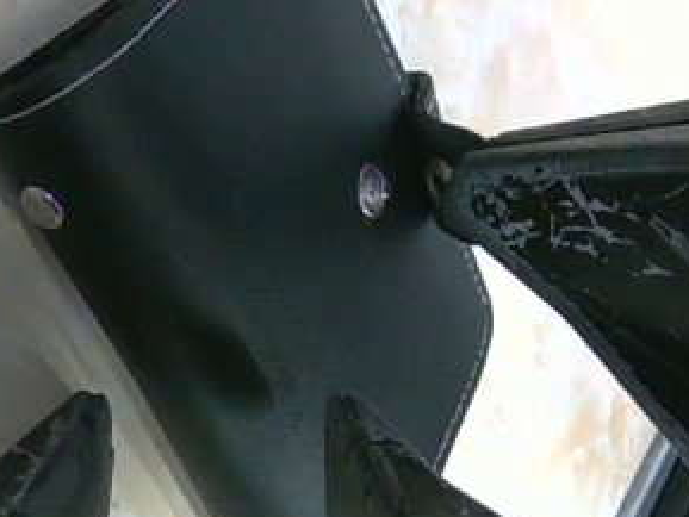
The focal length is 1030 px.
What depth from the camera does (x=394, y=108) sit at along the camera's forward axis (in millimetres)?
184

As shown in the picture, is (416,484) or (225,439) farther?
(225,439)

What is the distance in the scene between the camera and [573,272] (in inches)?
6.52

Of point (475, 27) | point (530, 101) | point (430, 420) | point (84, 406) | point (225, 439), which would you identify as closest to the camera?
point (84, 406)

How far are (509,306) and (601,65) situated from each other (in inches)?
3.29

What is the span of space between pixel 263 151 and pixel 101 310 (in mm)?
34

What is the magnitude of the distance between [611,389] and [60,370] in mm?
208

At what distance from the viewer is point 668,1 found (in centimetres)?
34.3

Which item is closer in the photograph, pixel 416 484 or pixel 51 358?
pixel 416 484

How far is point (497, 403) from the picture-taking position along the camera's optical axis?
257 mm

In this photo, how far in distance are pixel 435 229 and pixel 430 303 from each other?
1.4 cm

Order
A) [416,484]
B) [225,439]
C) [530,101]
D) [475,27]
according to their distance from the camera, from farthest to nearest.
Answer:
[530,101]
[475,27]
[225,439]
[416,484]

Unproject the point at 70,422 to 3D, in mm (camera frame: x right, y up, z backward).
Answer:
(-35, -21, -126)

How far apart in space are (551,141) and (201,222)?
5.5cm

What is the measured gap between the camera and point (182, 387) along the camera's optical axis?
149mm

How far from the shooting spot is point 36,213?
0.133 m

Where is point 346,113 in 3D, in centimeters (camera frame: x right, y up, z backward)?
(0.0, 2.4, -17.2)

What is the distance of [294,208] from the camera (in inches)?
6.38

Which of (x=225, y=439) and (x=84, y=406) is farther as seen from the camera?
(x=225, y=439)

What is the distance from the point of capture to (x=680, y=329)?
157 mm

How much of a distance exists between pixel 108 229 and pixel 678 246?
7.9 cm

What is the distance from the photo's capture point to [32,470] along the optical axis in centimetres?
10.6

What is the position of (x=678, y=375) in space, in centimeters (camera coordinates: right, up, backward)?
(4.9, -1.7, -16.0)
